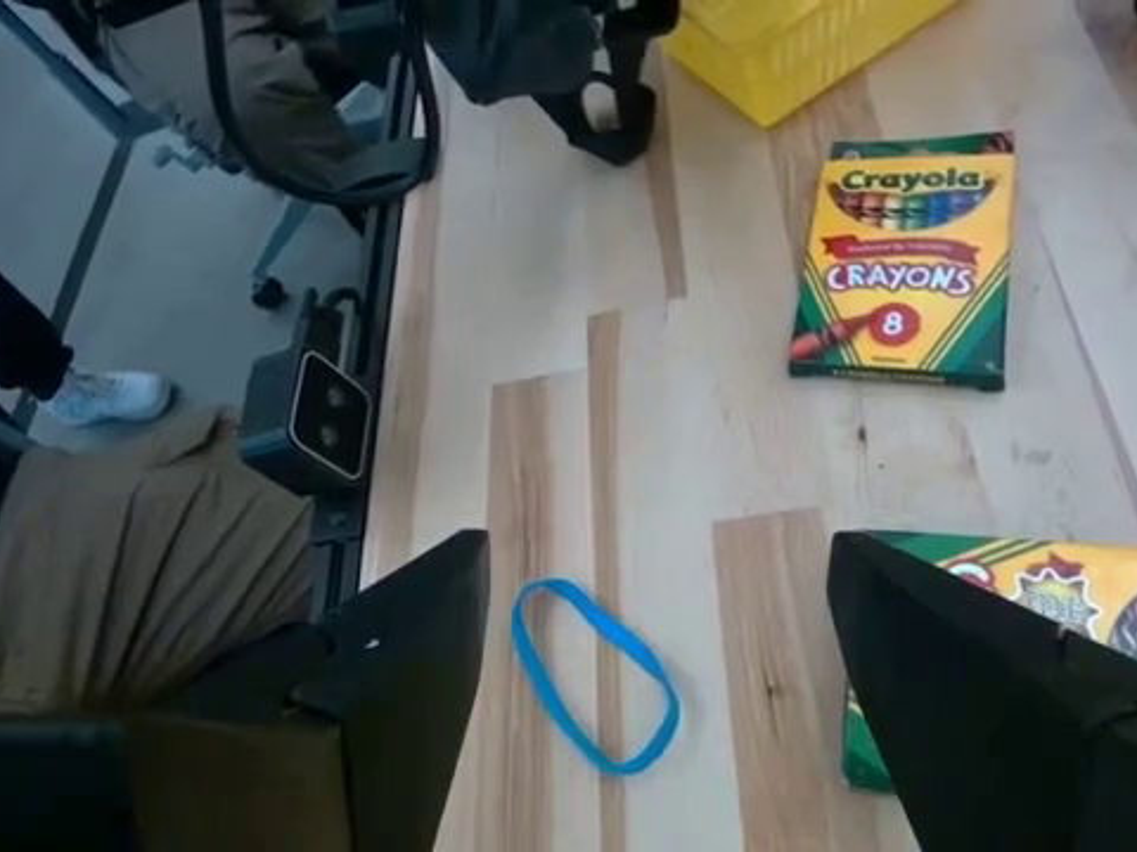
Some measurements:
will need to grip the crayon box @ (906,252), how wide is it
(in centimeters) 7 cm
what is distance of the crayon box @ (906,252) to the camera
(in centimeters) 29 cm
